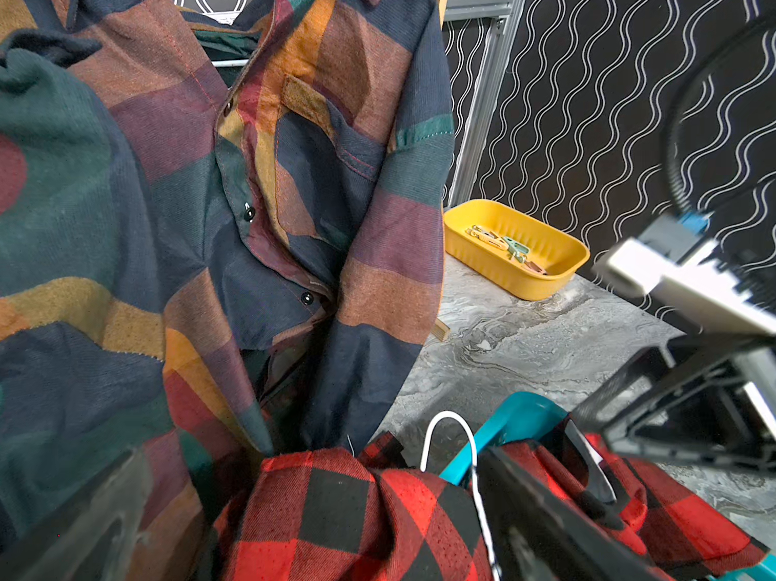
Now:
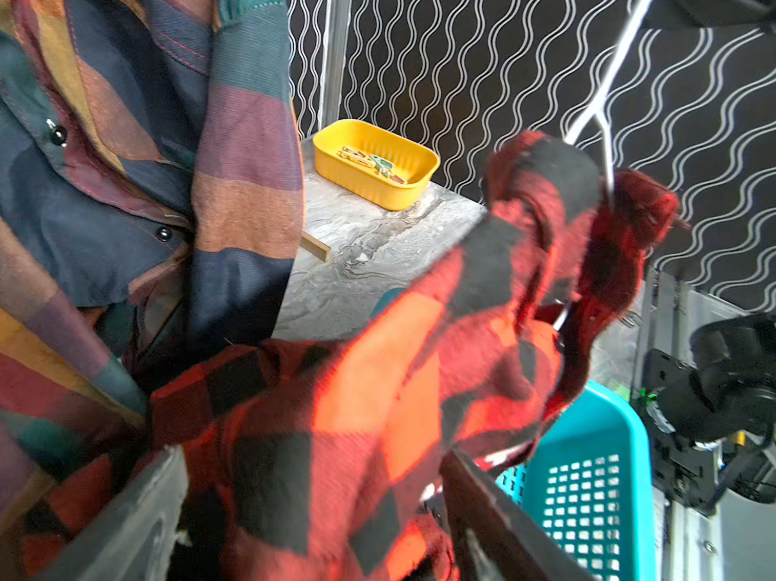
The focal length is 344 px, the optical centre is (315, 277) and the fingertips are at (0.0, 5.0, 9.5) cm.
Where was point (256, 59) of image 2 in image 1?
[421, 175]
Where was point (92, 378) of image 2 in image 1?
[237, 413]
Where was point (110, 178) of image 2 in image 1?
[275, 247]
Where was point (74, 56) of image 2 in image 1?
[274, 160]
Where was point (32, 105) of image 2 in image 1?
[239, 193]
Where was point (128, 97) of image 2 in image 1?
[303, 188]
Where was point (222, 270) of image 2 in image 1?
[354, 342]
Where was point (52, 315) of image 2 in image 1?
[223, 355]
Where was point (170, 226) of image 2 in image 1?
[313, 292]
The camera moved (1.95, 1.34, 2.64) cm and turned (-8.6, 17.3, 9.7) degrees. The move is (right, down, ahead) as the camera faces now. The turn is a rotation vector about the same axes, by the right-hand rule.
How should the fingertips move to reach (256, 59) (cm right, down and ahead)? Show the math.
Same point in image 1: (421, 175)
Lens distortion: small, but non-square pixels can throw off triangulation
Estimated depth ≈ 18.6 cm
Right of the camera ≈ -3.2 cm
Down from the camera ≈ -11.1 cm
Offset = (right, down, depth) − fingertips = (-3.2, -11.1, 18.6) − (0.0, 5.0, 9.5) = (-3.2, -16.1, 9.1) cm
If I closed now, would that point be between the fingertips? no
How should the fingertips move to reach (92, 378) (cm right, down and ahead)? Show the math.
Same point in image 1: (237, 413)
Lens distortion: small
Without the rotation = (237, 413) rotated by (8.6, -17.3, -9.7) degrees = (147, 388)
Parallax in x = 147 − 92 = 55 px
Pixels from centre = 147 − 315 = -168 px
Depth = (focal length × move right − pixels from centre × move ahead) ÷ parallax = (344 × 1.95 − (-168) × 2.64) ÷ 55 = (670.8 − (-443.52)) ÷ 55 = 1114.32 ÷ 55 = 20.3 cm
Right of the camera ≈ -13.1 cm
Down from the camera ≈ 5.6 cm
Offset = (right, down, depth) − fingertips = (-13.1, 5.6, 20.3) − (0.0, 5.0, 9.5) = (-13.1, 0.6, 10.8) cm
If I closed now, would that point be between the fingertips? no
